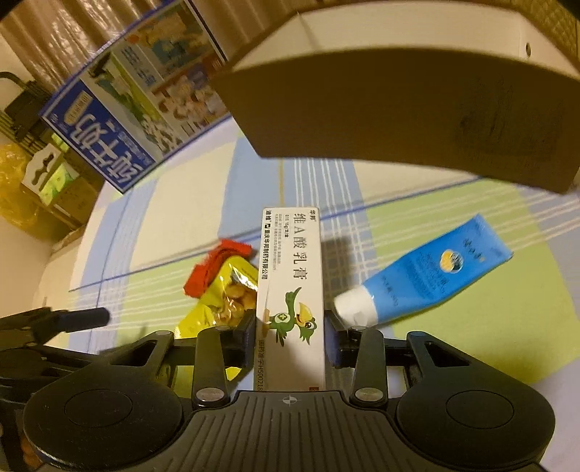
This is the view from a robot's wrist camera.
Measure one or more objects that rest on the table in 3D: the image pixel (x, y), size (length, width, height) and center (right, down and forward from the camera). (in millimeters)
blue tube: [428, 275], [137, 41, 29], [97, 23, 164] mm

